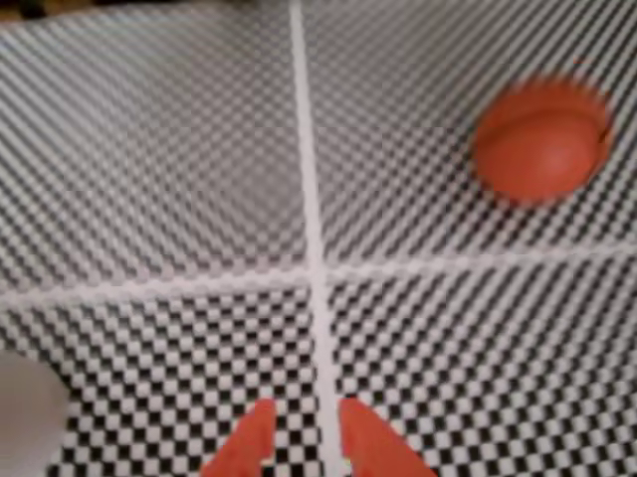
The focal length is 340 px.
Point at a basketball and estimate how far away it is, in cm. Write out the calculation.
Location: (537, 144)
Opposite edges: (526, 84), (554, 196)
Size in the image = √((554 - 526)² + (196 - 84)²) = 115 px
True size ≈ 6.0 cm
Distance from the camera = focal length · true size / size in the image = 340 · 6.0 / 115 = 17.7 cm
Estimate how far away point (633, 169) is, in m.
0.214
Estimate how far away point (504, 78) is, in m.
0.239
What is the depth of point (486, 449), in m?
0.161
